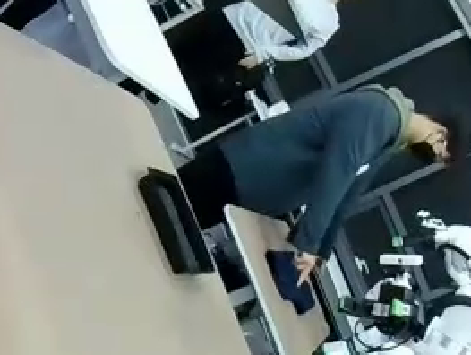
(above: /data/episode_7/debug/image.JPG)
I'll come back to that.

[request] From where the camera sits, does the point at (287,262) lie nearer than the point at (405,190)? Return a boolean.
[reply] True
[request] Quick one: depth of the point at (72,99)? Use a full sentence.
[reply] The estimated depth of the point at (72,99) from the camera is 3.1 feet.
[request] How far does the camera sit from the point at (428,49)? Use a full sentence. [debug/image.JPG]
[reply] The picture puts the point at (428,49) at a depth of 16.0 feet.
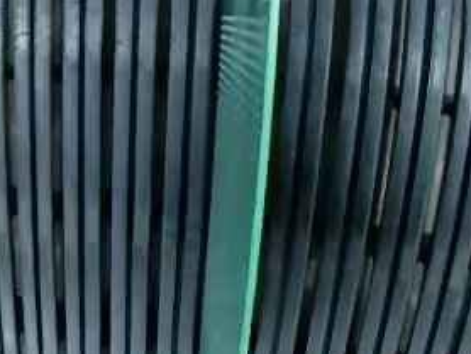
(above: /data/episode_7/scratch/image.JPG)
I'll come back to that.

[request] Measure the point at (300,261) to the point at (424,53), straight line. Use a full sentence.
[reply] The point at (300,261) and the point at (424,53) sit about 0.2 feet from each other.
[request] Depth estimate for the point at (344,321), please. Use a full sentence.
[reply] The camera's distance to the point at (344,321) comes out to 0.6 feet.
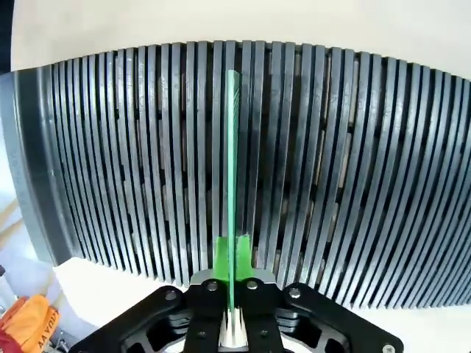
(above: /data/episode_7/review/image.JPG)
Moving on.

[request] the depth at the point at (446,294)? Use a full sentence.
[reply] From the lens, the point at (446,294) is about 0.5 feet away.
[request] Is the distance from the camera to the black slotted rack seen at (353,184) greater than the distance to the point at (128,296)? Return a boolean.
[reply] False
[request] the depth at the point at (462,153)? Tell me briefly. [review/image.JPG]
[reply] The depth of the point at (462,153) is 0.4 feet.
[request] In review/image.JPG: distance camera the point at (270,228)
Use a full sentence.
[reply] The estimated depth of the point at (270,228) from the camera is 0.6 feet.
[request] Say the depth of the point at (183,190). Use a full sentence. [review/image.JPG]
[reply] The z-distance from the camera to the point at (183,190) is 0.6 feet.
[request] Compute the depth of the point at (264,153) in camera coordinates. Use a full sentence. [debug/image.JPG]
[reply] The camera's distance to the point at (264,153) comes out to 8.3 feet.
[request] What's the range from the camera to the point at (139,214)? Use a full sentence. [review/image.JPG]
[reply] Seen from the camera, the point at (139,214) lies at a depth of 0.6 feet.
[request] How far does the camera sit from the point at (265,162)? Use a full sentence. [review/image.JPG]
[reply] The z-distance from the camera to the point at (265,162) is 0.5 feet.
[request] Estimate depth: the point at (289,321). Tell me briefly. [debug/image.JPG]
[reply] The scene depth at the point at (289,321) is 7.3 feet.
